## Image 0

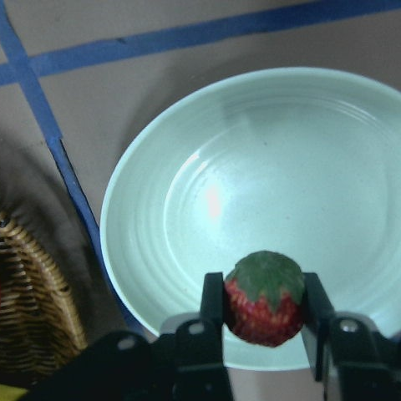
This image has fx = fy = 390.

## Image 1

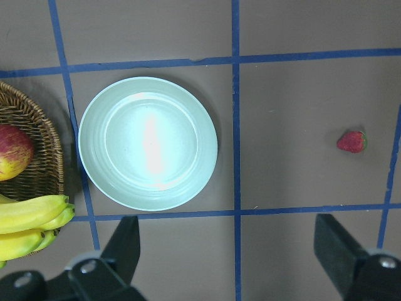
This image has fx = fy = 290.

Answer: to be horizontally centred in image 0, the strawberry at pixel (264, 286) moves left.
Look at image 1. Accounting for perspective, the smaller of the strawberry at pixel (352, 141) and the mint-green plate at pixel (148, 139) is the strawberry.
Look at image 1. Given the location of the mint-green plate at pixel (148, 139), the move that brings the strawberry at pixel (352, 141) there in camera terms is 11 in to the left, 0 in up and 1 in forward.
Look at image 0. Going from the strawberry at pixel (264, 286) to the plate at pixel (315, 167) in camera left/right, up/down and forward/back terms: 1 in to the right, 2 in up and 3 in forward.
